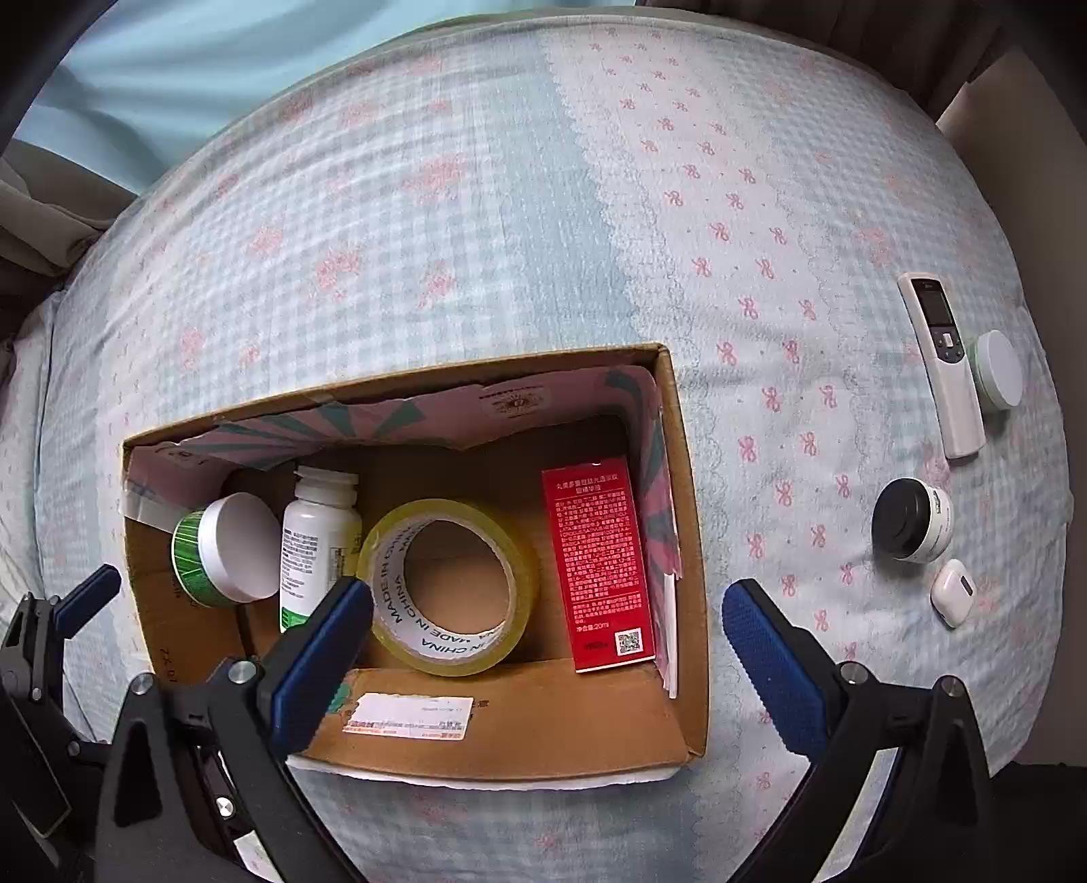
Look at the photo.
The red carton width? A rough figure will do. 4 centimetres
